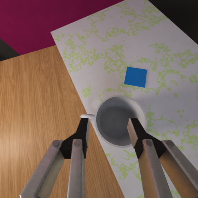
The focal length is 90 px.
[request] More than 14cm between the camera and point <48, 120>?
[reply] Yes
[request] More than 40cm between the camera and point <87, 65>?
[reply] No
[request] More than 40cm between the camera and the tile near <135, 77>?
[reply] No
[request] More than 15cm between the camera and the mug near <117, 119>?
[reply] Yes
[request] More than 20cm between the camera and point <194, 86>?
[reply] Yes
[request] More than 20cm between the camera and point <30, 80>?
[reply] Yes
